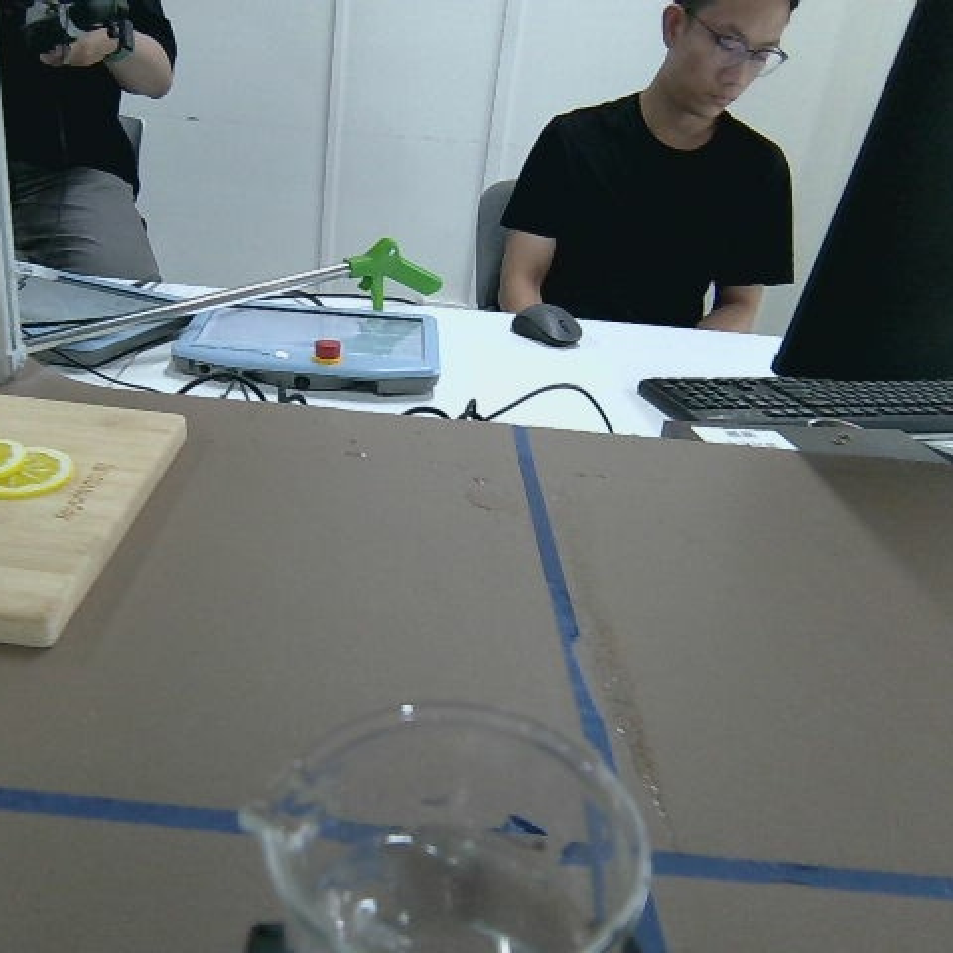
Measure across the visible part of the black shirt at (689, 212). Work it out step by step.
Actual size ≈ 49.0 cm
Opposite edges: (513, 197), (792, 221)
Size in pixels = √((792 − 513)² + (221 − 197)²) = 280 px
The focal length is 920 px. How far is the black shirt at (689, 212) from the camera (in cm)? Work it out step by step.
Distance from the camera = focal length × actual size / size in pixels = 920 × 49.0 / 280 = 161.0 cm
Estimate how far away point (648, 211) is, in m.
1.60
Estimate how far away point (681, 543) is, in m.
0.55
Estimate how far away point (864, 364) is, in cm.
73.6
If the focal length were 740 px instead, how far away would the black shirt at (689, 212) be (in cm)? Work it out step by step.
Distance from the camera = focal length × actual size / size in pixels = 740 × 49.0 / 280 = 129.5 cm
